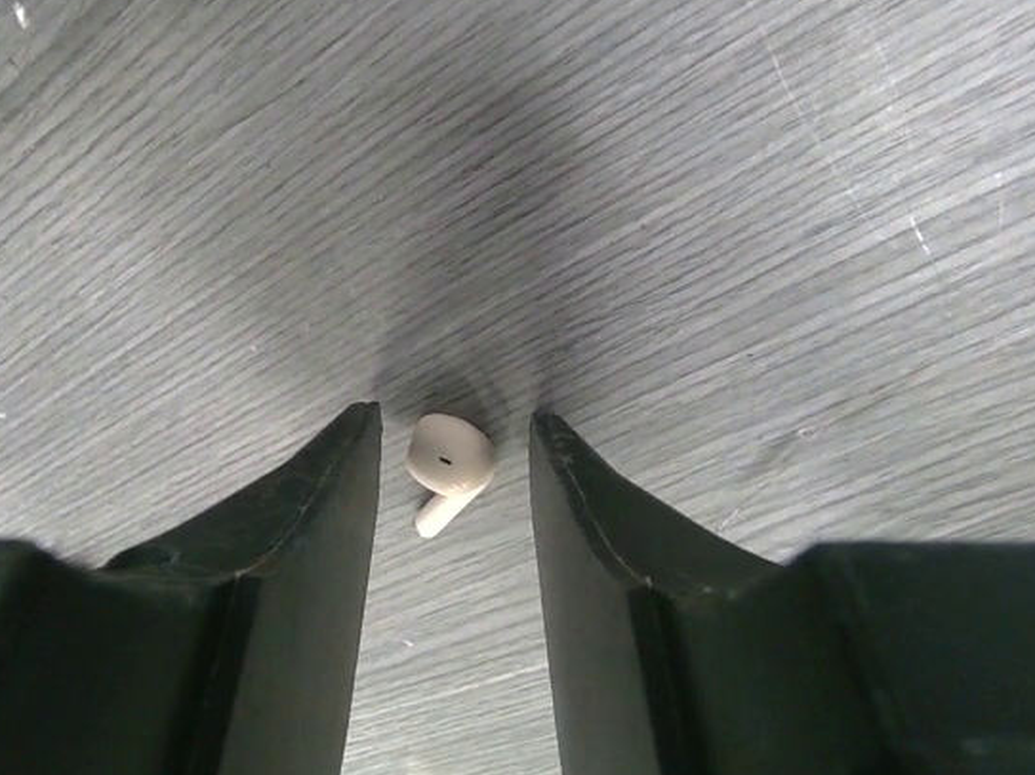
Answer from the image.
the tiny white earbud measured width - 1.6 cm
the tiny white earbud depth value - 14.7 cm
